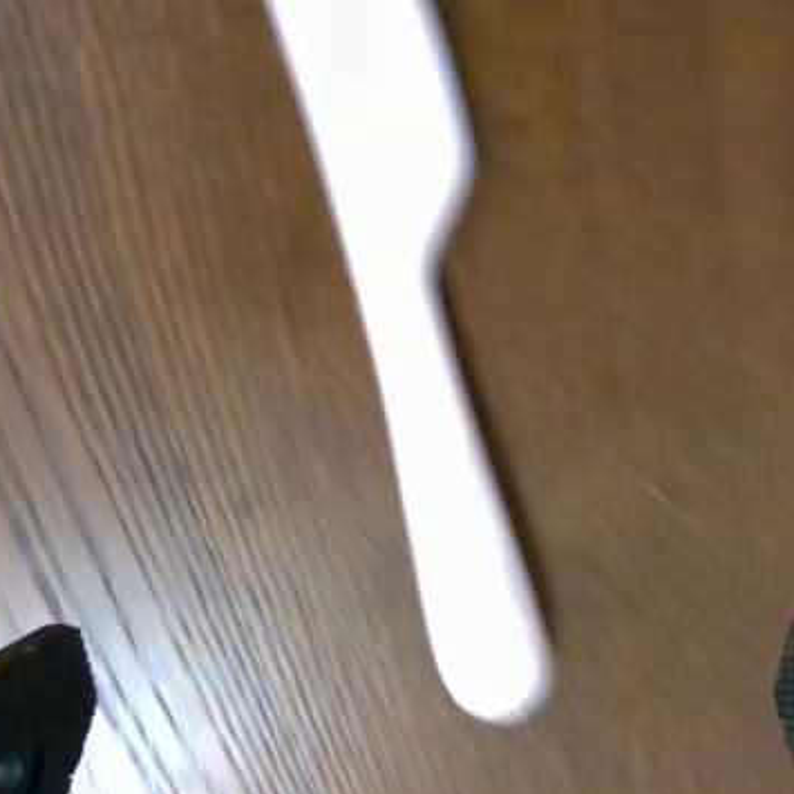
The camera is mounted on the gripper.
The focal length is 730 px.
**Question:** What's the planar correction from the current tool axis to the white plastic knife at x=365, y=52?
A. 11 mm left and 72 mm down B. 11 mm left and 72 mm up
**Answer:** B. 11 mm left and 72 mm up

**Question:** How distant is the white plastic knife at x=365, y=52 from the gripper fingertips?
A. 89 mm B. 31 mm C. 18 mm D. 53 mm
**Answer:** A. 89 mm

